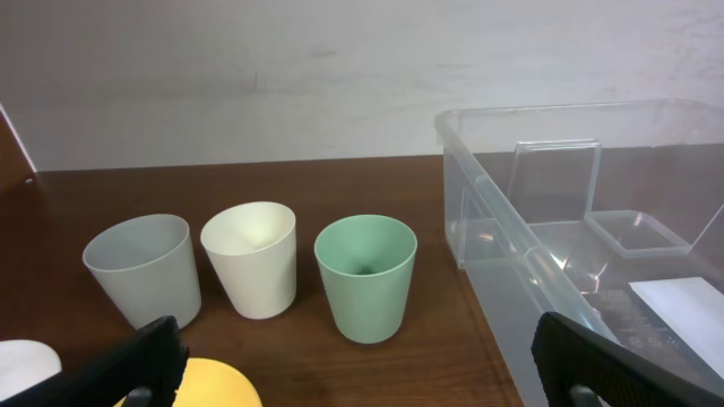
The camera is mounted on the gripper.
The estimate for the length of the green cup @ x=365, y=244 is 10.1 cm.
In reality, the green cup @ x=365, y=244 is 6.7 cm wide.
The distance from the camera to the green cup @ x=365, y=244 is 32.0 cm.
